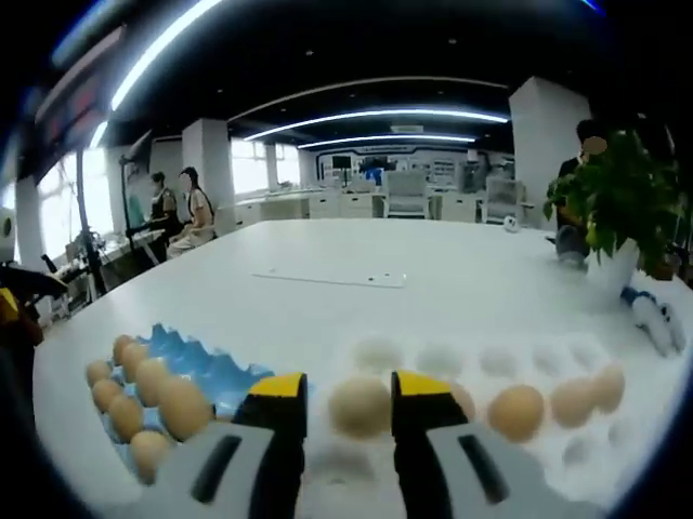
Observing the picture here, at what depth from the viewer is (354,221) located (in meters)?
0.89

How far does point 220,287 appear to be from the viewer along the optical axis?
380mm

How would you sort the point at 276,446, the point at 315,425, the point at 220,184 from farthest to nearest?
the point at 220,184
the point at 315,425
the point at 276,446

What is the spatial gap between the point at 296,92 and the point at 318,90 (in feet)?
1.35

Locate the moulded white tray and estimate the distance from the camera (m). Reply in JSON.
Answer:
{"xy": [476, 362], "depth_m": 0.181}

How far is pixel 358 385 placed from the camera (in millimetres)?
126

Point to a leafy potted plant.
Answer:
(619, 205)

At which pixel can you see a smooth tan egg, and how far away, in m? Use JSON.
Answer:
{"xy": [360, 406], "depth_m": 0.115}

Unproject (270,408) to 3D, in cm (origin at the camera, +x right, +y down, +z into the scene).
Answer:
(-2.9, 5.2, 6.8)

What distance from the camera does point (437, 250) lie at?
19.86 inches

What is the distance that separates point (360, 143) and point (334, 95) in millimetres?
2518

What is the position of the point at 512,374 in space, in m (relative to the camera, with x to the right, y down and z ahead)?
(0.153, 0.100, 0.155)

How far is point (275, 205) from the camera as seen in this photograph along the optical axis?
10.066 feet

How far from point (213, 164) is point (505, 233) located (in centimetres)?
447.3

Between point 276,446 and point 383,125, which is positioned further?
point 383,125

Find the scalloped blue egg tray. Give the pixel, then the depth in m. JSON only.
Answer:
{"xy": [211, 368], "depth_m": 0.166}

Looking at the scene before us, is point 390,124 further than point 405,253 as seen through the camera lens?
Yes

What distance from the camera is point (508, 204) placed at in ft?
6.47

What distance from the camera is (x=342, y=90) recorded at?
3071mm

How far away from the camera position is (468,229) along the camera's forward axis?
696 millimetres

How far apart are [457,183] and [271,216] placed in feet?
8.70
